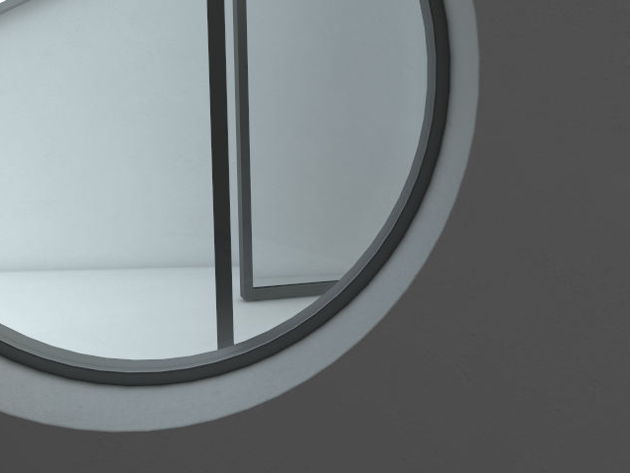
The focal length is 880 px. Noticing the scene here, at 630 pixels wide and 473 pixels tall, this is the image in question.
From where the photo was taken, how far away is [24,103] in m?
21.1

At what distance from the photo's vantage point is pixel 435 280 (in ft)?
6.04

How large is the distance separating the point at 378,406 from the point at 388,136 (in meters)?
47.2

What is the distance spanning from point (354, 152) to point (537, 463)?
47.1m

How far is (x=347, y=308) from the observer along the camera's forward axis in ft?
6.84

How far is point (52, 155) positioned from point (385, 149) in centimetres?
2930

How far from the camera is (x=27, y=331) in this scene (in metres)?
20.0

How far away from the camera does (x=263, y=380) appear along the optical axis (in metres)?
1.98

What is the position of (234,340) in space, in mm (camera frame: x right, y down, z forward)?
(-3468, 4456, 37547)

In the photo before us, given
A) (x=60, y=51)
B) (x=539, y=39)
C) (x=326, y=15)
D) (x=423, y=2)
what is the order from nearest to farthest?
(x=539, y=39) < (x=423, y=2) < (x=60, y=51) < (x=326, y=15)

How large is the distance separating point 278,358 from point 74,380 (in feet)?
1.63

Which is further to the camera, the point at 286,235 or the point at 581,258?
the point at 286,235

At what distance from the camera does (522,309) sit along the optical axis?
1.86m

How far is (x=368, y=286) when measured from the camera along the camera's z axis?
2079 mm

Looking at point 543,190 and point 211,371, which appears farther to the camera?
point 211,371

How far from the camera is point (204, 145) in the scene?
72.2 feet

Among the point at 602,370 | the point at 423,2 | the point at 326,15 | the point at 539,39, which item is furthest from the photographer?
the point at 326,15

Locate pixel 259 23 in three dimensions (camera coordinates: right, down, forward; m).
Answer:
(-3.06, -11.67, 47.65)

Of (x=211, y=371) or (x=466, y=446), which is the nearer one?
(x=466, y=446)

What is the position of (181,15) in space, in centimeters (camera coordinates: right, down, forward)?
(-332, -549, 2150)

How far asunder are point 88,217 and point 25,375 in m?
20.3

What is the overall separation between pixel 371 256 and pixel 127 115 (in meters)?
20.4

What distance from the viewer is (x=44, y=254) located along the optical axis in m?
21.4
